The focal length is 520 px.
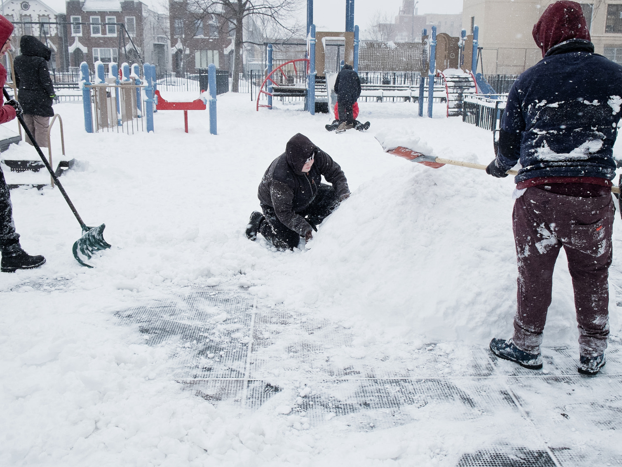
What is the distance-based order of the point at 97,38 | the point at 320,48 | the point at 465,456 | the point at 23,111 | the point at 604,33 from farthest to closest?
the point at 97,38 → the point at 604,33 → the point at 320,48 → the point at 23,111 → the point at 465,456

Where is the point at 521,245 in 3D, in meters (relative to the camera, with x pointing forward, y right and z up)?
(2.58, 1.05, -0.06)

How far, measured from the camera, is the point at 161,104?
10.7m

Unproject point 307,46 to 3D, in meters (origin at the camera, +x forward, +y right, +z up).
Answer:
(15.28, -0.10, 5.42)

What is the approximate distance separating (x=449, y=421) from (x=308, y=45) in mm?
13972

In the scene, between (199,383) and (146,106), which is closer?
(199,383)

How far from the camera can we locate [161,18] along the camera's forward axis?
49.7 meters

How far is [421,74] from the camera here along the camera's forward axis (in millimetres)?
15816

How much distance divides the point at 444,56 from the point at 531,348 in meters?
15.2

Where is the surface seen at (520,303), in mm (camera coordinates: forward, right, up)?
(2653, 1073, -360)

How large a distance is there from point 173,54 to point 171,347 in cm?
4333

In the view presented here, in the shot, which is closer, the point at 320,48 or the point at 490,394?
the point at 490,394

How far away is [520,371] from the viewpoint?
2678 millimetres

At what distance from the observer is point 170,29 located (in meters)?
40.9

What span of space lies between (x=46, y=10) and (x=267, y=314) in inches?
2057

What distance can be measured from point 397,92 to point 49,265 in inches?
776

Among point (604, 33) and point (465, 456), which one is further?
point (604, 33)

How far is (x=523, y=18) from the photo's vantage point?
3634 centimetres

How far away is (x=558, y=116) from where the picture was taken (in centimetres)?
238

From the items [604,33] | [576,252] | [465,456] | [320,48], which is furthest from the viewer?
[604,33]

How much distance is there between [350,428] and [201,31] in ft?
149

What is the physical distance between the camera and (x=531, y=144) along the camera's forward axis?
2.47 meters

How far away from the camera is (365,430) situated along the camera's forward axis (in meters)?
2.21
